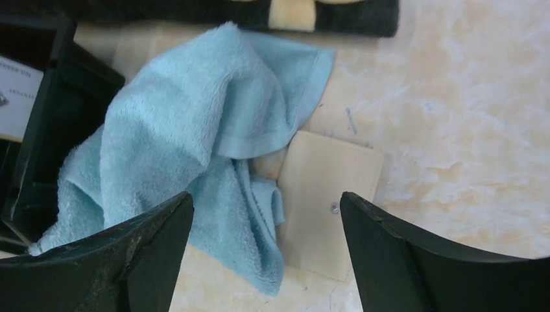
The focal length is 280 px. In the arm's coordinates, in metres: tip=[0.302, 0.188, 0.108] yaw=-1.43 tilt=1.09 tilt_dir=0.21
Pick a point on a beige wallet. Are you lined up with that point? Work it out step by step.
Beige wallet: pixel (331, 167)
Going straight down, the gripper lands at: (277, 203)
Gap right in the image: about 0.040 m
Gap up in the image: about 0.029 m
Image right, in the arm's axes = (cos(yaw), sin(yaw)) = (cos(-1.43), sin(-1.43)) = (0.140, -0.990)
Image up, in the arm's axes = (-sin(yaw), cos(yaw)) = (0.990, 0.140)
Move = gap right * image right + gap up * image up = 0.040 * (0.140, -0.990) + 0.029 * (0.990, 0.140) = (0.034, -0.036) m
Goal = tip + move = (0.302, 0.188) + (0.034, -0.036) = (0.336, 0.152) m
Length of the move = sqrt(0.034^2 + (-0.036)^2) = 0.050 m
Lined up (within 0.02 m)? 0.050 >= 0.02, so no
